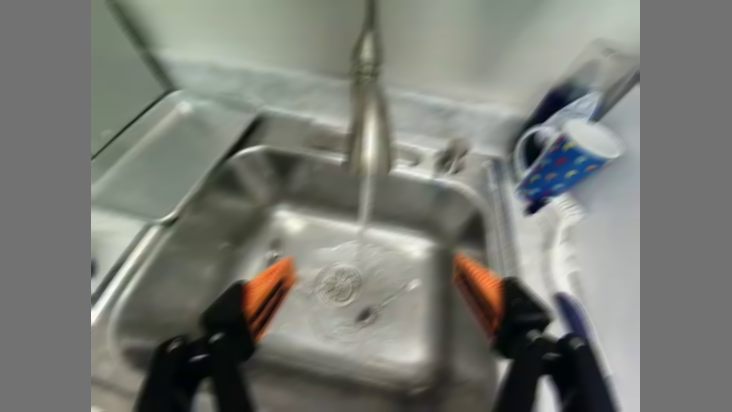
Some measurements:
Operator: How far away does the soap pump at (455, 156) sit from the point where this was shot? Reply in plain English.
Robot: Seen from the camera, the soap pump at (455, 156) lies at a depth of 42.0 cm.
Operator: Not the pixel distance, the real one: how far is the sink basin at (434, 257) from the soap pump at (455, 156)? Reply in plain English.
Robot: The 3D distance between the sink basin at (434, 257) and the soap pump at (455, 156) comes to 26.8 cm.
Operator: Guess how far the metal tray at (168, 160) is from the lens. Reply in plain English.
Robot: The metal tray at (168, 160) lies at roughly 41.5 cm from the camera.
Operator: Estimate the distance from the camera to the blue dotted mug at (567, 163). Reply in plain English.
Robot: The distance from the camera to the blue dotted mug at (567, 163) is 33.4 cm.
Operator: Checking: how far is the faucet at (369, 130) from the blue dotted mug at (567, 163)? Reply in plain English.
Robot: The distance separating the faucet at (369, 130) and the blue dotted mug at (567, 163) is roughly 35.2 cm.
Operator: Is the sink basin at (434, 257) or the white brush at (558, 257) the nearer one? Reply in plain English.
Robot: Of the sink basin at (434, 257) and the white brush at (558, 257), nearest the camera position is the white brush.
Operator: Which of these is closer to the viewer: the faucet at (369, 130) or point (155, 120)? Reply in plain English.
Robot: Between the faucet at (369, 130) and point (155, 120), the one closer to the camera is the faucet at (369, 130).
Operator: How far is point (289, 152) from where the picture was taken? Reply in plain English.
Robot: From the lens, point (289, 152) is about 45.1 cm away.
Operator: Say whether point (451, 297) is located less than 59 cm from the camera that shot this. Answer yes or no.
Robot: Yes
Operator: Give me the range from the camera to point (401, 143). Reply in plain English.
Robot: The picture puts point (401, 143) at a depth of 48.8 cm.
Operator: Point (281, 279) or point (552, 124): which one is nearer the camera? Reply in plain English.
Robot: Looking at point (281, 279) and point (552, 124), what sits nearer the lens is point (281, 279).
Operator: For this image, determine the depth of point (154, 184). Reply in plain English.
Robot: Looking through the camera, point (154, 184) is about 38.3 cm away.
